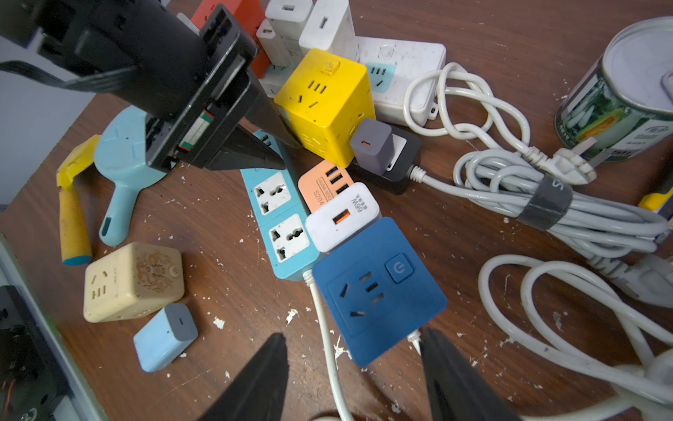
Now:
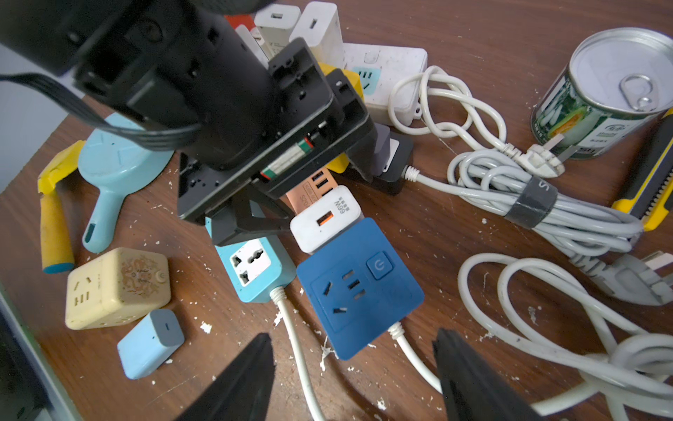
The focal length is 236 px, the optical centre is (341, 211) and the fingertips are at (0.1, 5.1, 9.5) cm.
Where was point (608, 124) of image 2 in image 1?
[649, 126]
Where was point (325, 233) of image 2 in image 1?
[342, 232]
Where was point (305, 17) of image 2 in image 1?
[316, 12]
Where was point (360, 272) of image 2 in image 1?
[379, 274]
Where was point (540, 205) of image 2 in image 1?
[555, 205]
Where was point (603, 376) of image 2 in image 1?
[640, 392]
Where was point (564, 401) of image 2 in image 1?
[592, 415]
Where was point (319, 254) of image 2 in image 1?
[335, 254]
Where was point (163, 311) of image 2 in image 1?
[177, 306]
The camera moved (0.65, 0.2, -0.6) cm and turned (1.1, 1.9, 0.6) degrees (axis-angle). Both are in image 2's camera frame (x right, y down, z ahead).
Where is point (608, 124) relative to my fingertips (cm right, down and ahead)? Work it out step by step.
Same point in image 1: (649, 126)
Lens distortion: small
With the camera's turn undone = (649, 126) rotated by (-1.1, -1.9, -0.6) degrees = (626, 131)
Parallax in x = 626 - 608 = 18 px
Pixels from centre = 626 - 341 = 285 px
Depth = (focal length * move right - pixels from centre * move ahead) / parallax = (236 * 0.65 - 285 * (-0.6)) / 18 = (153.4 - (-171)) / 18 = 324.4 / 18 = 18.0 cm
Right of the camera: about 20.4 cm
Down from the camera: about -6.2 cm
From the fingertips = (right, down, depth) - fingertips = (20.4, -6.2, 18.0) - (0.1, 5.1, 9.5) = (20.3, -11.3, 8.5) cm
Is that point where the fingertips would close? no
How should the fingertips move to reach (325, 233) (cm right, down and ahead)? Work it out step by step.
Same point in image 1: (342, 232)
Lens distortion: small
With the camera's turn undone = (342, 232) rotated by (-1.1, -1.9, -0.6) degrees = (334, 237)
Parallax in x = 334 - 325 = 9 px, too small to triangulate
Estimated depth: about 16.2 cm
Right of the camera = (x - centre x) * depth / focal length = (325 - 341) * 16.2 / 236 = -1.1 cm
Down from the camera = (y - centre y) * depth / focal length = (233 - 211) * 16.2 / 236 = 1.5 cm
From the fingertips = (right, down, depth) - fingertips = (-1.1, 1.5, 16.2) - (0.1, 5.1, 9.5) = (-1.2, -3.6, 6.7) cm
Is that point where the fingertips would close? no
